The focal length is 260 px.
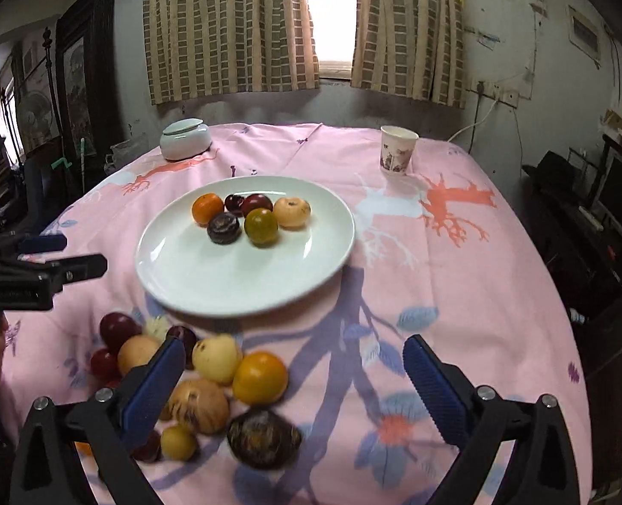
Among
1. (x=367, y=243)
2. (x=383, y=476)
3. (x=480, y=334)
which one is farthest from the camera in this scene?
(x=367, y=243)

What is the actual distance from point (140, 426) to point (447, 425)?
10.1 cm

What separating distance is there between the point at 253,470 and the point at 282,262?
0.204 meters

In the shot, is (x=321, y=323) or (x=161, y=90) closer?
(x=321, y=323)

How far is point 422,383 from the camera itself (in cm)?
8.8

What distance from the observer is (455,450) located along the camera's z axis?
0.421 feet

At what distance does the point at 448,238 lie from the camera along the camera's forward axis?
31.1cm

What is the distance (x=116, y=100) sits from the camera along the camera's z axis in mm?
1138

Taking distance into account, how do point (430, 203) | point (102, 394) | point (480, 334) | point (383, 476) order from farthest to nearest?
1. point (430, 203)
2. point (480, 334)
3. point (383, 476)
4. point (102, 394)

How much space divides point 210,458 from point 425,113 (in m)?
1.275

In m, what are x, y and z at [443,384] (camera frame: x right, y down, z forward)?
(0.046, 0.044, 0.073)

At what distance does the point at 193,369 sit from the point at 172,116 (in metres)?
1.529

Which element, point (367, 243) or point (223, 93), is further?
point (223, 93)

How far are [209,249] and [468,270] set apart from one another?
1.005 feet

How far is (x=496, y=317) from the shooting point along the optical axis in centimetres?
21.3

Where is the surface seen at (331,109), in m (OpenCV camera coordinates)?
(0.100, -0.652, 1.075)

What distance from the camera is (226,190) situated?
373 millimetres

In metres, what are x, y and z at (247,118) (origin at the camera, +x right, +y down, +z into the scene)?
(-0.313, -0.680, 1.181)

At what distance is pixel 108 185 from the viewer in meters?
0.476

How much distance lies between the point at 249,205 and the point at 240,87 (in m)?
0.996

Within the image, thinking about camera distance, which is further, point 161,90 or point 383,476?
point 161,90

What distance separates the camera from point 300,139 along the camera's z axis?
0.610 m

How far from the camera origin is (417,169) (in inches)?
19.04
